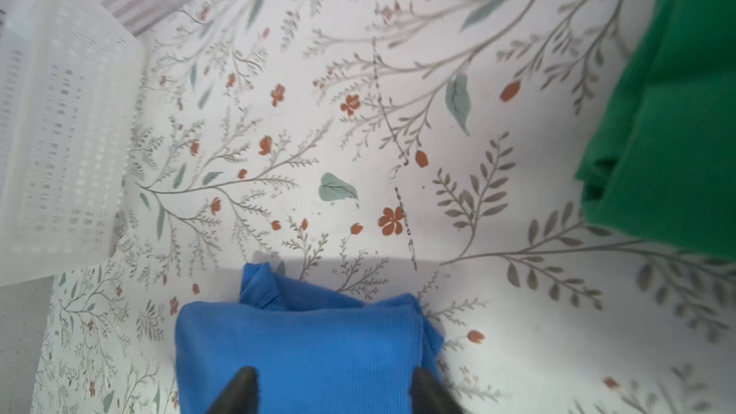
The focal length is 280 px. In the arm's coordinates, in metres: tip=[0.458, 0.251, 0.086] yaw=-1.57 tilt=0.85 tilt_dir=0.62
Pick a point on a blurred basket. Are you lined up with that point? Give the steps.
Blurred basket: at (47, 154)
Going straight down, the gripper lands at: (380, 357)
Gap right in the picture ≈ -0.337 m
Gap up in the picture ≈ 0.154 m
Picture right, in the arm's axes = (cos(yaw), sin(yaw)) = (cos(-1.57), sin(-1.57)) = (0.001, -1.000)
Picture up, in the arm's axes = (-sin(yaw), cos(yaw)) = (1.000, 0.001)
Move = gap right × picture right + gap up × picture up = -0.337 × (0.001, -1.000) + 0.154 × (1.000, 0.001) = (0.154, 0.337) m
Target = tip + move = (0.458, 0.251) + (0.154, 0.337) = (0.612, 0.588) m
Length of the move = √(0.154² + 0.337²) = 0.371 m
Lined up (within 0.02 m)? 0.371 ≥ 0.02, so no
